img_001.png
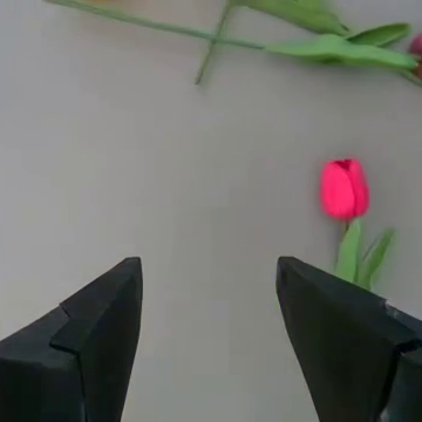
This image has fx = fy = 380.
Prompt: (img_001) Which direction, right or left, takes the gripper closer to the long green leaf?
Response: right

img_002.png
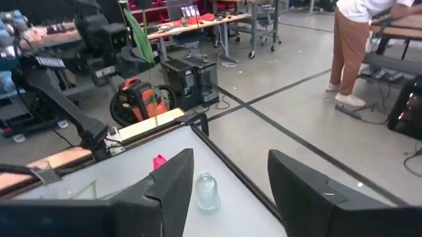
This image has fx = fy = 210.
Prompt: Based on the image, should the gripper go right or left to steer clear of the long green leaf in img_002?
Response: right

